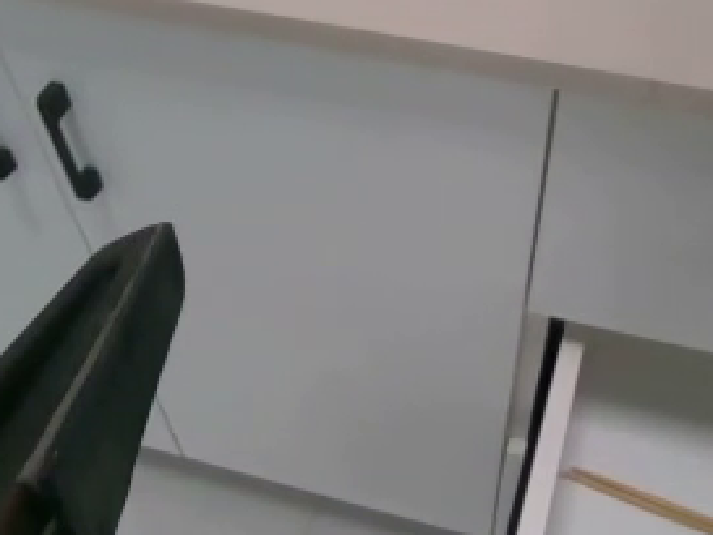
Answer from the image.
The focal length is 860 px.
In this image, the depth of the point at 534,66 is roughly 0.426 meters.
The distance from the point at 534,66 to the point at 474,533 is 0.609 meters.
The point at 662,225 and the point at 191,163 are 0.313 meters apart.
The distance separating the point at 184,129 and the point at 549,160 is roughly 0.237 meters.
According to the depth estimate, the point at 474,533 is 0.894 meters from the camera.
